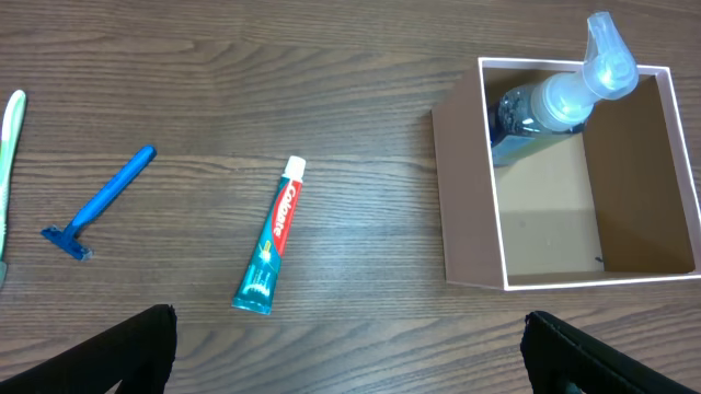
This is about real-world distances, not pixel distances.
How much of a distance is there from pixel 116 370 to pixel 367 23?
40.4 centimetres

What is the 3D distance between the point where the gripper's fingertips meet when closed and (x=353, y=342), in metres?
0.256

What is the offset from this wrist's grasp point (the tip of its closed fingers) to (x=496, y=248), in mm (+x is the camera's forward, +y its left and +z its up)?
(168, -109, -4)

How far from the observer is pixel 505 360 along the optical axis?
349 mm

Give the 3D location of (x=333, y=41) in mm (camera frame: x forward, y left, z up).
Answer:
(386, 20, 171)

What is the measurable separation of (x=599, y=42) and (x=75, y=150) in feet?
1.415

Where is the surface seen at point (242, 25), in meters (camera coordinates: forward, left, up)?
(0.373, 0.115, 0.182)

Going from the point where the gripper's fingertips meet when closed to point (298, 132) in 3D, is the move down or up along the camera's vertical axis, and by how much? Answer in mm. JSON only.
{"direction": "up", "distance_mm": 100}

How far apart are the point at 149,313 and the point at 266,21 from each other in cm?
36.8

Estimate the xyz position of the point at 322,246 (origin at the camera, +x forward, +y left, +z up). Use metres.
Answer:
(0.343, 0.028, -0.047)

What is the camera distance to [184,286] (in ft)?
1.041

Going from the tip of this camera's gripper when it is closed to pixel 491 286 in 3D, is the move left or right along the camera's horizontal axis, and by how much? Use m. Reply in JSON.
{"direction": "right", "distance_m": 0.108}

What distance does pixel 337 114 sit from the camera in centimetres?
37.1

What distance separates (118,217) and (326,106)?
0.223 metres

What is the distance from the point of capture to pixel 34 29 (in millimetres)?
340

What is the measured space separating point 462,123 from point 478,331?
20.3 centimetres

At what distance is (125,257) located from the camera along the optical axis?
1.031 ft

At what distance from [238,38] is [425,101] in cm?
20.9

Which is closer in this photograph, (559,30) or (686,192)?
(686,192)

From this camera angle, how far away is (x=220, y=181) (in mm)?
339

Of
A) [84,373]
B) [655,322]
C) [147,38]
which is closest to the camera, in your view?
[84,373]

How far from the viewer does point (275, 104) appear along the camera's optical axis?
362 millimetres

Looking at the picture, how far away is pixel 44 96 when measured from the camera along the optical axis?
1.081 feet

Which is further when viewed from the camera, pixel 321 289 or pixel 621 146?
pixel 621 146

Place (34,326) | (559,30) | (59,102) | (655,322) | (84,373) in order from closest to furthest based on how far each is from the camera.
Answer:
(84,373)
(34,326)
(59,102)
(655,322)
(559,30)

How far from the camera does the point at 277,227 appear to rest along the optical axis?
32.2 centimetres

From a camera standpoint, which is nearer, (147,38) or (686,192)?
(686,192)
